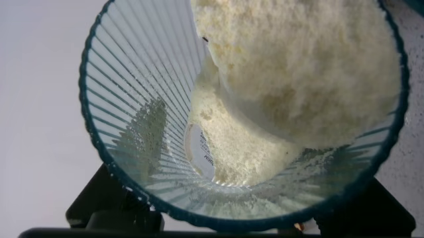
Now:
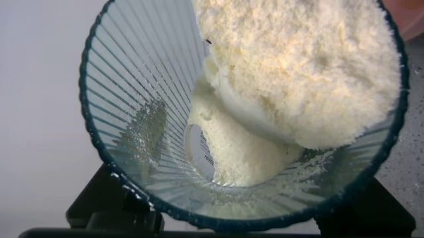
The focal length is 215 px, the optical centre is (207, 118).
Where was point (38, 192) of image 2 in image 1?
out of view
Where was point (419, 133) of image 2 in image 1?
[418, 115]
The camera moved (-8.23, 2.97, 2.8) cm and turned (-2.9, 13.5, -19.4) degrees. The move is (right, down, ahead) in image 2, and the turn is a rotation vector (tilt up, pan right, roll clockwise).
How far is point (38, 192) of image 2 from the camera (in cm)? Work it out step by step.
Match in image 1: out of view, so can't triangulate
Estimated depth ~ 39.2 cm
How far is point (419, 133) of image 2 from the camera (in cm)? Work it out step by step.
Match in image 1: (418, 115)
Lens distortion: small
Without the rotation = (418, 115) rotated by (2.9, -13.5, 19.4) degrees = (329, 156)
Disparity in x = 329 - 419 = -90 px
Pixels from centre = 329 - 207 = 122 px
Depth = (focal length * move right - pixels from centre * move ahead) / disparity = (215 * (-8.23) - 122 * 2.8) / (-90) = (-1769.45 - 341.6) / (-90) = -2111.05 / (-90) = 23.5 cm
